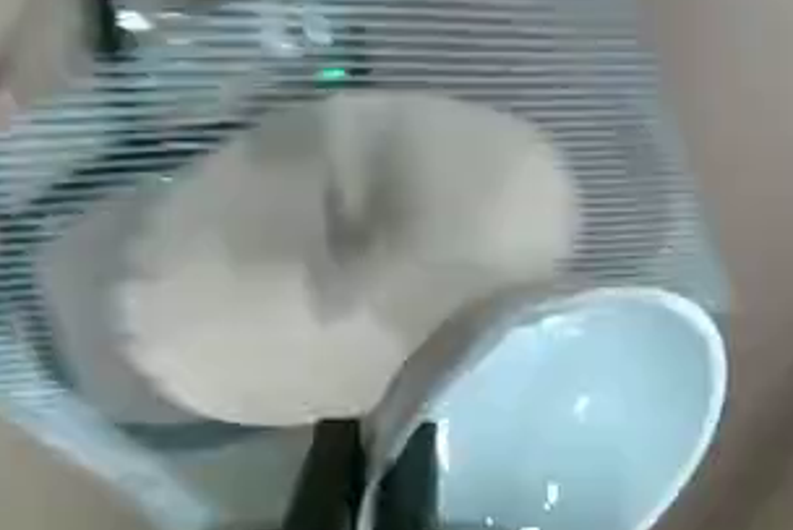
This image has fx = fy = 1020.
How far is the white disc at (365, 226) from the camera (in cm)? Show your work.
Physical span ≈ 8.5 cm
Edges: (139, 388), (518, 118)
Span in the image = √((518 − 139)² + (388 − 118)²) = 465 px
Distance from the camera = focal length × physical span / span in the image = 1020 × 8.5 / 465 = 18.6 cm
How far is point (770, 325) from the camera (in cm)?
49.5
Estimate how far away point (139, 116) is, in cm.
14.9
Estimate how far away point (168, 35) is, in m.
0.144
